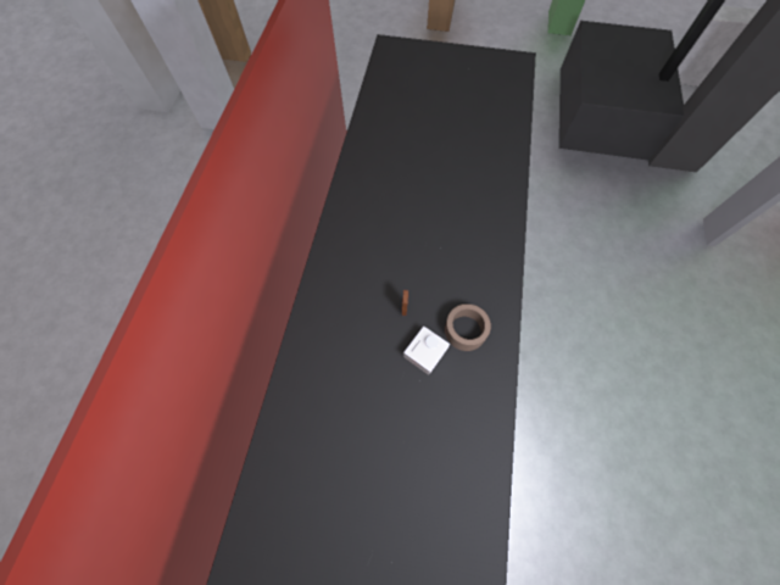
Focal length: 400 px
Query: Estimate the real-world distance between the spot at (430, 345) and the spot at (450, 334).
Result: 0.054 m.
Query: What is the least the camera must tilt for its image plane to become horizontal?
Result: 24°.
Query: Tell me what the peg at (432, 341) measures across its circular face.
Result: 0.029 m.
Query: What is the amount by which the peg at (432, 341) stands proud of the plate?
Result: 0.011 m.
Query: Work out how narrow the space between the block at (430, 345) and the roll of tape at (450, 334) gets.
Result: 0.014 m.
